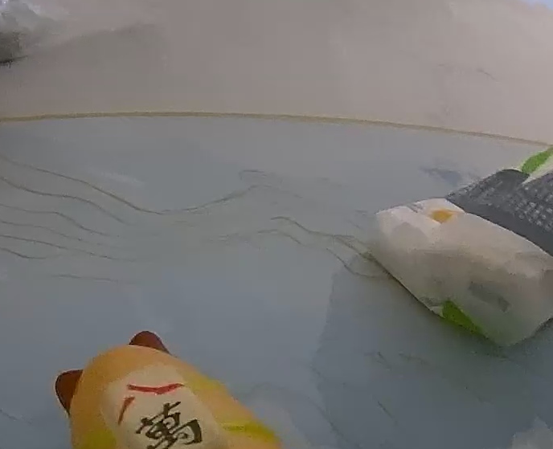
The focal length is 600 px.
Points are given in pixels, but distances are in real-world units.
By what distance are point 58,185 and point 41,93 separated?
3.25 inches

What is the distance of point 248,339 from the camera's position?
0.640 ft

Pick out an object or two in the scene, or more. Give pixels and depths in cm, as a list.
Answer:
- white snack bag (514, 255): 17.4 cm

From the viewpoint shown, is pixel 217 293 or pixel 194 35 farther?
pixel 194 35

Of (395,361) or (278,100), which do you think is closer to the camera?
(395,361)

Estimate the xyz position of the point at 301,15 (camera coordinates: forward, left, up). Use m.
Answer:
(0.408, -0.021, 0.150)

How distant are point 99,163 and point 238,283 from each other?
0.301ft

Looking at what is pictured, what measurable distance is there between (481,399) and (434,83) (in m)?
0.23

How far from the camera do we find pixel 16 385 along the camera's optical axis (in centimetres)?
16.7

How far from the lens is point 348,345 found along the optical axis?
198mm

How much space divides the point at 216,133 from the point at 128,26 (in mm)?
138

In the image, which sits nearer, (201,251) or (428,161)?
(201,251)

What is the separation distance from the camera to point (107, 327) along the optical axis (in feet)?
0.62

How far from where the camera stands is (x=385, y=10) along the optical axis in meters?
0.44

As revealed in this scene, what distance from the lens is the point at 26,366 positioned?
0.17 metres

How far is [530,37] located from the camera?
18.37 inches

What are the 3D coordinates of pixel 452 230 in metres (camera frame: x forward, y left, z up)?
(0.188, -0.057, -0.001)

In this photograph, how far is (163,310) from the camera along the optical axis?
0.652 ft
